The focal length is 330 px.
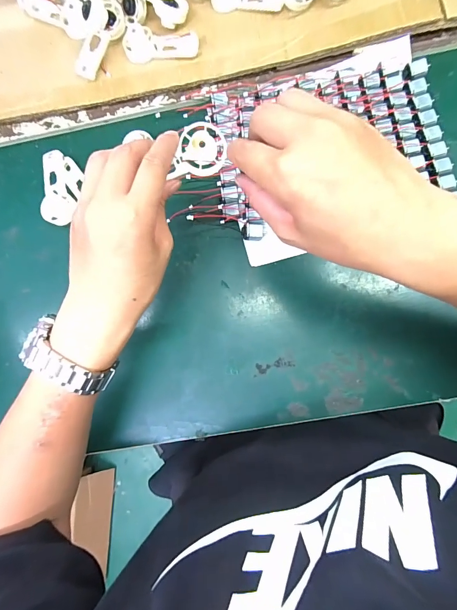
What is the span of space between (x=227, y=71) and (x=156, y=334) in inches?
12.93

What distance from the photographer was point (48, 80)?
1.420 ft

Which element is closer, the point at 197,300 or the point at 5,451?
the point at 5,451

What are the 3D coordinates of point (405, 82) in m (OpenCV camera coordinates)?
(0.203, -0.255, 0.379)

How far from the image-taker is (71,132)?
0.430m

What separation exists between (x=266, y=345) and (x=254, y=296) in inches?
2.33

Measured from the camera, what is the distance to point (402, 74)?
0.379 m

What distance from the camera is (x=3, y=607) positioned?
0.222m

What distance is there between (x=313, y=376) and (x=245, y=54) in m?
0.390

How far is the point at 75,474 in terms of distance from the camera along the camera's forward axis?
32.3cm

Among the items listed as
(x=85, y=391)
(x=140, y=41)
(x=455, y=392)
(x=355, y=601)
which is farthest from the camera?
(x=140, y=41)

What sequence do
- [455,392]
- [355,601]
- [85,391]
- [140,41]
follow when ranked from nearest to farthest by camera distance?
[355,601]
[85,391]
[455,392]
[140,41]

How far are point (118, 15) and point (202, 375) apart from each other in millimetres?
450

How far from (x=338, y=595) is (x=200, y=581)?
0.090 metres

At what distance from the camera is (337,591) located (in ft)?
0.549

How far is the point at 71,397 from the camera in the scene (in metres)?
0.271

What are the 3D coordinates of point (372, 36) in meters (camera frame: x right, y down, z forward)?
(0.164, -0.305, 0.377)

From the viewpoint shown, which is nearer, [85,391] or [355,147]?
[355,147]

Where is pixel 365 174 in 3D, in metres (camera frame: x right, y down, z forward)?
(0.077, -0.073, 0.185)

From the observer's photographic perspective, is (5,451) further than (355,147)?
Yes

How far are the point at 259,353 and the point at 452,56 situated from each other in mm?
420

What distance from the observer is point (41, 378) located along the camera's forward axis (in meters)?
0.265

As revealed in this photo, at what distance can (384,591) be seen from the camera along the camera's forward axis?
163 millimetres
